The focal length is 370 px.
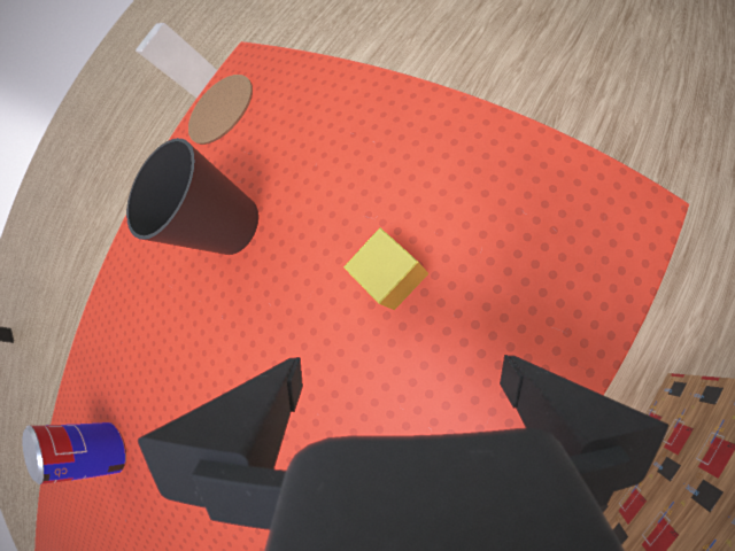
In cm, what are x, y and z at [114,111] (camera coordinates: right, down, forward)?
(-171.7, -110.9, 190.1)

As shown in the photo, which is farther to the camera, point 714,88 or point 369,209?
point 714,88

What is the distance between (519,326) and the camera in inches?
9.10

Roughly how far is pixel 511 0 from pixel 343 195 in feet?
4.346

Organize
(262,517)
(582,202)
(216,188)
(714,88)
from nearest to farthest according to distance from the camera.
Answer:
(262,517) < (582,202) < (216,188) < (714,88)

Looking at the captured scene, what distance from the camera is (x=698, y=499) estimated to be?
308 mm

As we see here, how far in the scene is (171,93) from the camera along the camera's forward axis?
1624 millimetres

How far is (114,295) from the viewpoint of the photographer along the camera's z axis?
0.397 meters

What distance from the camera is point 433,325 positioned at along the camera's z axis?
0.252 m

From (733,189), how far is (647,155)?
308mm

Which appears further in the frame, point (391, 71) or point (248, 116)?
point (248, 116)

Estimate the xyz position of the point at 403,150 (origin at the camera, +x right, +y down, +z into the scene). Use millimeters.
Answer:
(30, -102, 289)

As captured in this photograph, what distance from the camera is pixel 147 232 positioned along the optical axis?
0.861ft

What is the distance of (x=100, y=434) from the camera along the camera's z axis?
319 mm

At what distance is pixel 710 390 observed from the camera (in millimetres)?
446

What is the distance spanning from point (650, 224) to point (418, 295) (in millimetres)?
183

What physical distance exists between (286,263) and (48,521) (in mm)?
761
